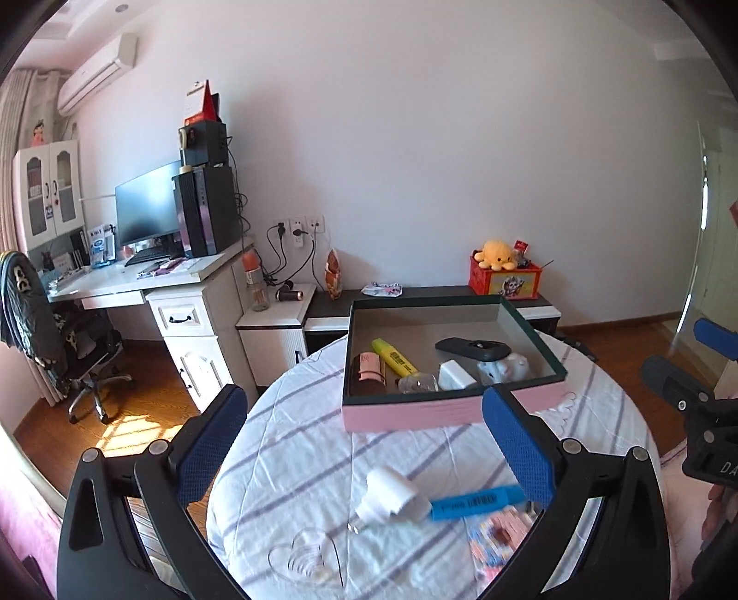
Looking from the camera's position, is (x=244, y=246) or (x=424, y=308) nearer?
(x=424, y=308)

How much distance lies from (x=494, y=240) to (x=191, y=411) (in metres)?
1.737

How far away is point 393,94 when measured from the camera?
105.6 cm

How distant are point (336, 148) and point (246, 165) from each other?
448 millimetres

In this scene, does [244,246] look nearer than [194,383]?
No

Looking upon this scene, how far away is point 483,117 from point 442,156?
32.2 centimetres

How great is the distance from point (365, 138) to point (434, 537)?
1.372m

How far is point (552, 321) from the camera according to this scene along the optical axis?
1.124 metres

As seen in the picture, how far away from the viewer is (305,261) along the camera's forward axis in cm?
140.1

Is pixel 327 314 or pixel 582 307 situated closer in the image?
pixel 327 314

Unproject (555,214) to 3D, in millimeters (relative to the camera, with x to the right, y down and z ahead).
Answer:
(1078, -499, 1264)

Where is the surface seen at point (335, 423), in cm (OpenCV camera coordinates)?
(-3.2, 14.6, 32.3)

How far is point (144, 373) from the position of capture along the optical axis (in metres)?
1.449

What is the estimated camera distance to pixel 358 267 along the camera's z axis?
1425mm

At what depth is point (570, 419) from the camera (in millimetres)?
273

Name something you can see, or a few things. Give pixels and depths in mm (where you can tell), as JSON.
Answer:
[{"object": "white desk", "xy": [139, 282], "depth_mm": 873}, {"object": "pink box", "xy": [411, 413], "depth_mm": 295}, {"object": "low dark cabinet", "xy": [438, 291]}, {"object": "white plug", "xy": [392, 496], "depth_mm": 191}, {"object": "blue highlighter", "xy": [478, 501], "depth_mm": 201}, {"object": "striped round table", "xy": [295, 462], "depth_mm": 268}]

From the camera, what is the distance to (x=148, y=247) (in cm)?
130.1

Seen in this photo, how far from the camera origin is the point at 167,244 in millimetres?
1243
